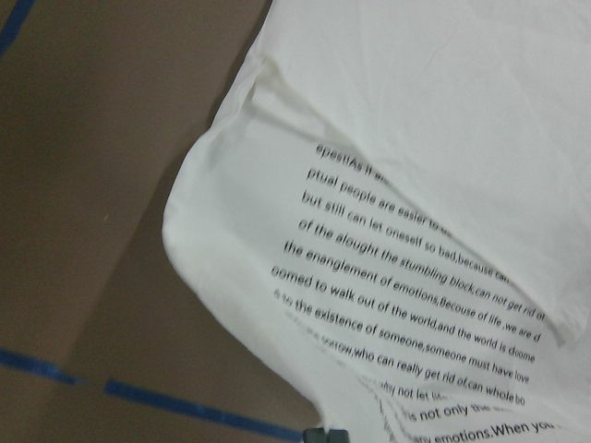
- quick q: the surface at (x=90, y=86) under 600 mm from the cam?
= Yes
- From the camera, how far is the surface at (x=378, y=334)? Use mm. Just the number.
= 342
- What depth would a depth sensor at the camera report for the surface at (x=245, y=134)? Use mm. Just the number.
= 333
